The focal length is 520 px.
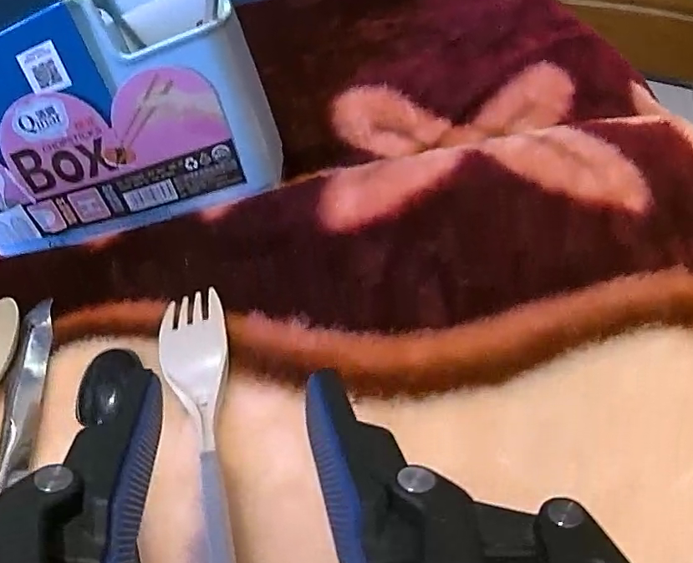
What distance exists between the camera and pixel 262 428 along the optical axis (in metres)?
0.153

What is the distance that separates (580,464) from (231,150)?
0.192 meters

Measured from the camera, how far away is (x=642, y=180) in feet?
0.601

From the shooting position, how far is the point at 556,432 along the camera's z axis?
0.433ft

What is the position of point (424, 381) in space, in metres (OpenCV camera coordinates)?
(0.024, 0.030, 0.153)

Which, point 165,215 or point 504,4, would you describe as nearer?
point 165,215

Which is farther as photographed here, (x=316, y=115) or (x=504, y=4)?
(x=504, y=4)

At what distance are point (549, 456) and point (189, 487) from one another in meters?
0.105

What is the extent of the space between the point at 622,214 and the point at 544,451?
0.098 meters

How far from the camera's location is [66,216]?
23.6 centimetres

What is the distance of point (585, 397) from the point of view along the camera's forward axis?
0.447 feet

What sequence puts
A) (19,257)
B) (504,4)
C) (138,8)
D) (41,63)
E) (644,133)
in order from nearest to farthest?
(41,63), (644,133), (138,8), (19,257), (504,4)

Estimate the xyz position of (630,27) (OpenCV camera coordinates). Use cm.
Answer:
(81.6, -64.8, 111.7)

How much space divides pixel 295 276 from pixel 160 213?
9.2 cm

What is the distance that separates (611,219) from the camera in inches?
6.92

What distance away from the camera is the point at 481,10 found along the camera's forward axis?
0.317 m

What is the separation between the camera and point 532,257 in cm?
17.4

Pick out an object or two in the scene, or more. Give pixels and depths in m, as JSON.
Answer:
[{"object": "utensil box", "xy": [96, 125], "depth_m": 0.203}]
